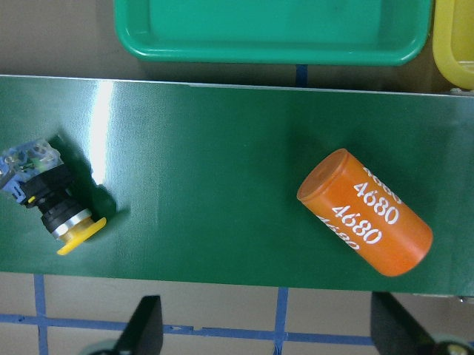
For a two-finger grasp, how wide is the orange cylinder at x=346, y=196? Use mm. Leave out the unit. 42
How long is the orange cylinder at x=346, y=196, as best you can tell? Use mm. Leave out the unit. 87
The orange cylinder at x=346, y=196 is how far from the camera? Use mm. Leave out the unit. 205
